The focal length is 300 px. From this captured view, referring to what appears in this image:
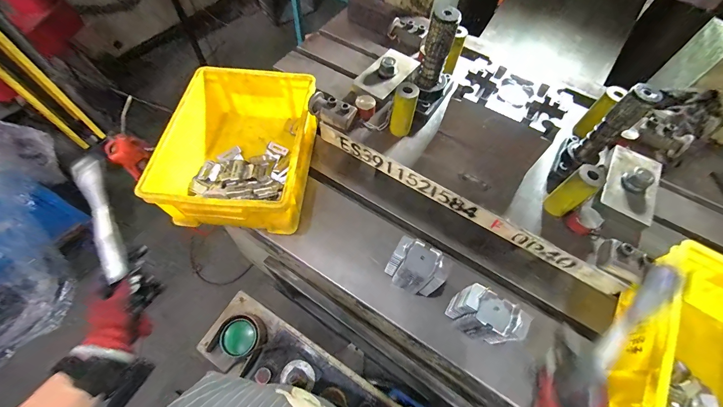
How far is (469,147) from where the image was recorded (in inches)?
22.13

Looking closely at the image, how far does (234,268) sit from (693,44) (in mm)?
1884

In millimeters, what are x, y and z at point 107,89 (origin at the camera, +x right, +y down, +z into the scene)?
(-1835, -820, 2197)

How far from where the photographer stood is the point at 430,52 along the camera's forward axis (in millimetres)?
534

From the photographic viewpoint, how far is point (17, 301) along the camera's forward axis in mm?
1386

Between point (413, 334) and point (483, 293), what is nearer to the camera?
point (483, 293)

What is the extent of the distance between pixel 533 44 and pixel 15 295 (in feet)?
7.927

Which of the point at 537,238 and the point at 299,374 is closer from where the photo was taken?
the point at 537,238

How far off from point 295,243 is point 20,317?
5.548ft

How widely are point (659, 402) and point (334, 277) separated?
50.4 cm

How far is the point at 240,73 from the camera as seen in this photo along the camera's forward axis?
684mm

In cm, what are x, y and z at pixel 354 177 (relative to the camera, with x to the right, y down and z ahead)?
(-1.6, -5.8, 69.6)

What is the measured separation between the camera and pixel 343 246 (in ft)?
2.095

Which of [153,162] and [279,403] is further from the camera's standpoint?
[153,162]

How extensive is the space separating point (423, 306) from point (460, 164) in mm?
270

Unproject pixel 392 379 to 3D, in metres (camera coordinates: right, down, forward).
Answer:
(0.121, 0.695, 1.203)

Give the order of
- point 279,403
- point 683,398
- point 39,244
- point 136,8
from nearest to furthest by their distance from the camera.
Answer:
point 279,403 → point 683,398 → point 39,244 → point 136,8

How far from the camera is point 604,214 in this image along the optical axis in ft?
1.724

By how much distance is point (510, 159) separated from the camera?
0.523 metres

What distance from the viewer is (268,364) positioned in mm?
609

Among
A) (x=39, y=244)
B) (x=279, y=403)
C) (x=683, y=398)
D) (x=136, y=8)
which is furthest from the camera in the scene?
(x=136, y=8)

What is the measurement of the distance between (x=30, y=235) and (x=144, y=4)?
1.646 metres

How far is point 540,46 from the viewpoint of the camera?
1.098 metres
